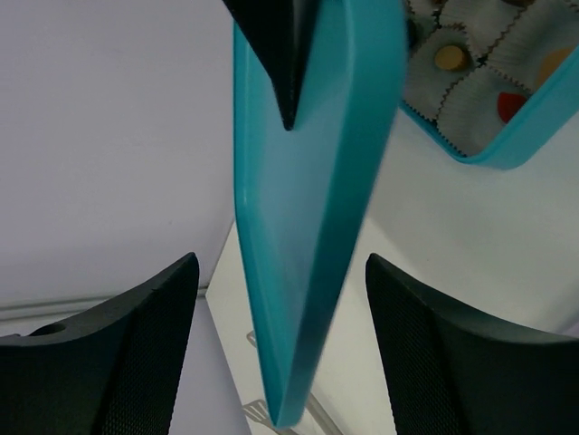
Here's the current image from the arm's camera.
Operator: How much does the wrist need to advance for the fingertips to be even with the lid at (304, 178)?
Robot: Approx. 0.016 m.
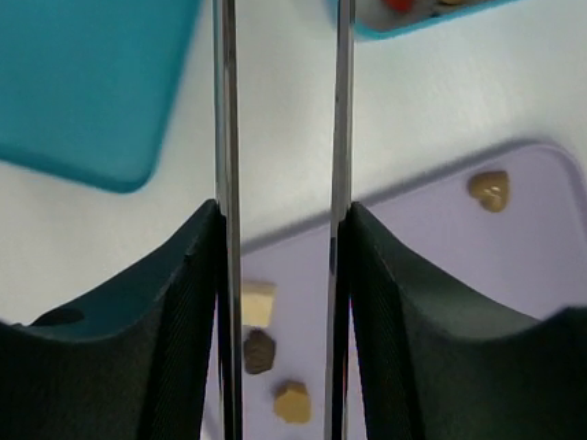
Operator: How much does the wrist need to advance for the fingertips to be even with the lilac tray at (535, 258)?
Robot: Approx. 0.101 m.
